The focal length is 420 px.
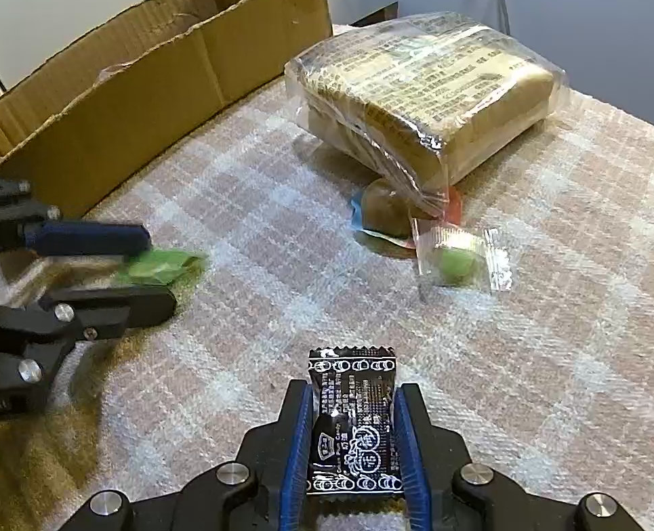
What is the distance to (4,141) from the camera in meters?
0.27

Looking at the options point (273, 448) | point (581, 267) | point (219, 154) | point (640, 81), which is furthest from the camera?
point (640, 81)

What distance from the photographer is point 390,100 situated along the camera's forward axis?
14.5 cm

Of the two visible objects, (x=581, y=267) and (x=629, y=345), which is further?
(x=581, y=267)

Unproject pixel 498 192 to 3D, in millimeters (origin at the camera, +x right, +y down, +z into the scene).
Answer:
(74, -33, 170)

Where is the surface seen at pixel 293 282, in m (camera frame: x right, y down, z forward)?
(-0.013, 0.007, 0.161)

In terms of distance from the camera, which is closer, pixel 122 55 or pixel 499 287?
pixel 499 287

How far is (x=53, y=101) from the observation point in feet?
0.94

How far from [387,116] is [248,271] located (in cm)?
8.2

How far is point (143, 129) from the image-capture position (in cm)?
21.4

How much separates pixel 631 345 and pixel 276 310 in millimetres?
133

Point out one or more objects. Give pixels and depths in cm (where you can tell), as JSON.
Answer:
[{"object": "wrapped bread loaf", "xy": [427, 85], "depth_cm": 15.0}, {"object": "cardboard box", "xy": [156, 85], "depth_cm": 20.3}, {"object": "clear-wrapped green candy", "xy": [453, 261]}, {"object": "black candy packet", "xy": [352, 410], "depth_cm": 11.8}]

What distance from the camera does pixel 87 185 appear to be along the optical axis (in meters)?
0.21

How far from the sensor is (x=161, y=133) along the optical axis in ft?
0.74

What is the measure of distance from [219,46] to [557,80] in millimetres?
185

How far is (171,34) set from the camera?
1.089 feet

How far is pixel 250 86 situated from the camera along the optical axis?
25.1 cm

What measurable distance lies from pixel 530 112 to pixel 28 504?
0.28m
